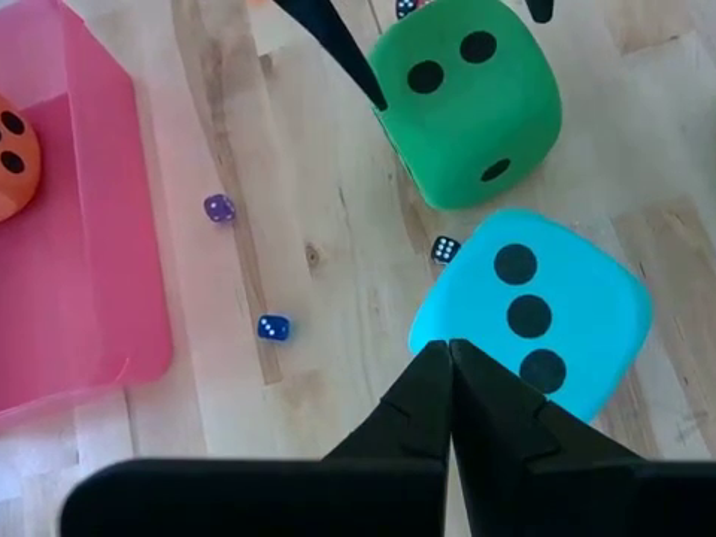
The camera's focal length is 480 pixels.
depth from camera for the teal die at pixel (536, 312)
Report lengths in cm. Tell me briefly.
Roughly 18.1 centimeters.
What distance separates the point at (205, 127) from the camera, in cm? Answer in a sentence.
The point at (205, 127) sits about 34.7 centimeters away.
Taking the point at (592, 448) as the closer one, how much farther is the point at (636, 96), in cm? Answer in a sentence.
The point at (636, 96) sits 20.6 centimeters further back.
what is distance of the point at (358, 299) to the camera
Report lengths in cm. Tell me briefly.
Estimated at 28.7 centimeters.
